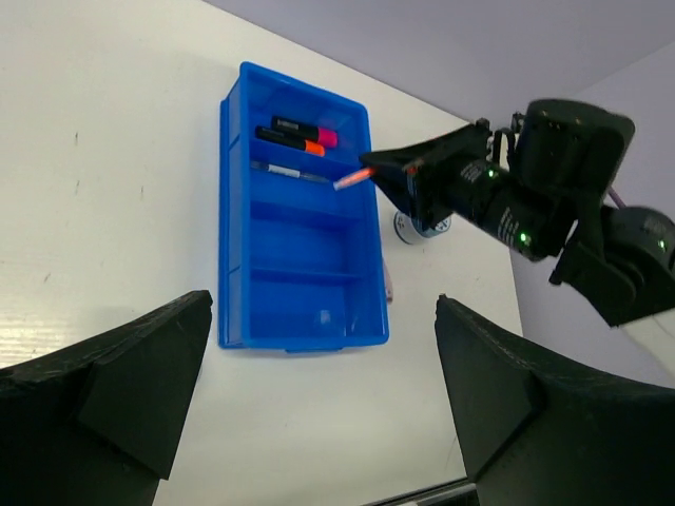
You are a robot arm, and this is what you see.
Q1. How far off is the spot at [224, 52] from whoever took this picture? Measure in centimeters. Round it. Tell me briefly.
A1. The spot at [224, 52] has a depth from the camera of 59cm.

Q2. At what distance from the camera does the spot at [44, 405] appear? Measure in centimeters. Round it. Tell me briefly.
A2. Along the camera's viewing axis, the spot at [44, 405] is 7cm out.

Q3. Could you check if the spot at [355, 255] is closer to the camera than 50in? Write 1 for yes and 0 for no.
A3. 1

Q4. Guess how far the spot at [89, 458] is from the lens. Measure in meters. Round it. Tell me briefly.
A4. The distance from the camera to the spot at [89, 458] is 0.08m.

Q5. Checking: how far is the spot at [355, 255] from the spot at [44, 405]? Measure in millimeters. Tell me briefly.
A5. A string stretched from the spot at [355, 255] to the spot at [44, 405] would measure 522mm.

